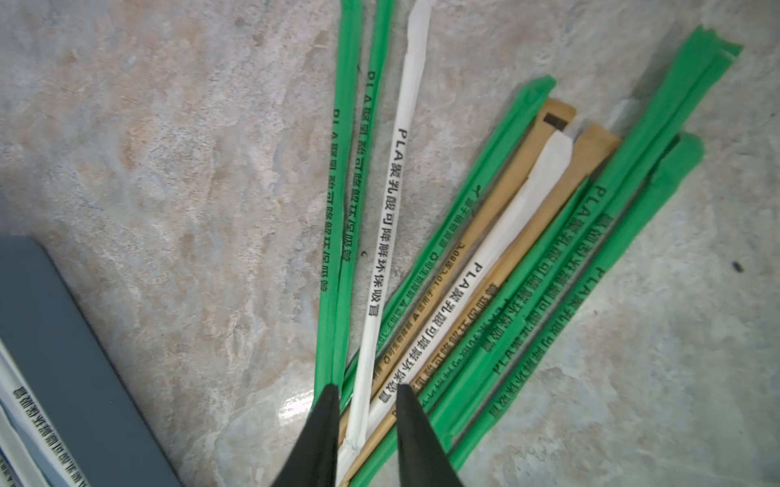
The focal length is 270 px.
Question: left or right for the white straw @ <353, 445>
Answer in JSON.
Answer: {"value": "left"}

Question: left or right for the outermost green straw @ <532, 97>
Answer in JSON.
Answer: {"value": "right"}

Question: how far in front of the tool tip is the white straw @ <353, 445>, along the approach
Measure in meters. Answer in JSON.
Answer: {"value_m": 0.031}

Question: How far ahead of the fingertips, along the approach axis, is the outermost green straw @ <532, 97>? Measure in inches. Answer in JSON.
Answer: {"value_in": 3.1}

